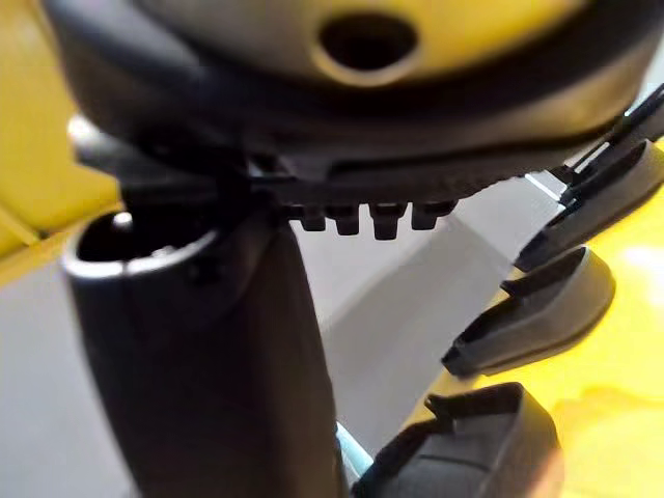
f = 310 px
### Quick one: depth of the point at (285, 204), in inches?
about 2.8 inches

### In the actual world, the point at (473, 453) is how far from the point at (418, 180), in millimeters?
about 236 millimeters

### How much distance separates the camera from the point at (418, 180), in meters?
about 0.063 meters

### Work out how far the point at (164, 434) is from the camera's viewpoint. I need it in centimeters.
about 5.2 centimeters

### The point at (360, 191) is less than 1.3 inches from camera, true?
no

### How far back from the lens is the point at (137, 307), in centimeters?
about 4.6 centimeters

